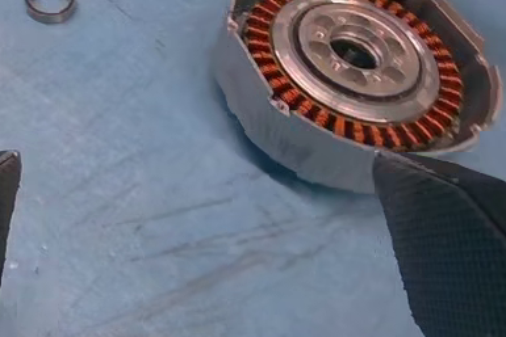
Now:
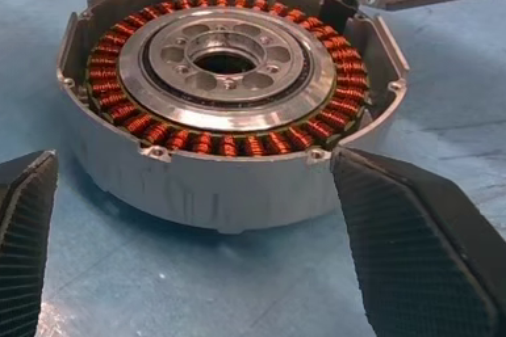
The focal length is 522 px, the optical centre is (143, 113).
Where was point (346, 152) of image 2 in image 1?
on the gripper
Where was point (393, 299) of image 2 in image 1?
on the gripper
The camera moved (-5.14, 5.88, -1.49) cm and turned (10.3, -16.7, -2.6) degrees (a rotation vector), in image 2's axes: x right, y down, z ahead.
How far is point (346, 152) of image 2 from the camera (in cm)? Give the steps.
Match in image 1: it moves with the camera, so can't triangulate
Estimated depth: about 10.1 cm
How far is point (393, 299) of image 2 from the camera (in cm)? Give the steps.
Match in image 1: it moves with the camera, so can't triangulate
Estimated depth: about 8.1 cm
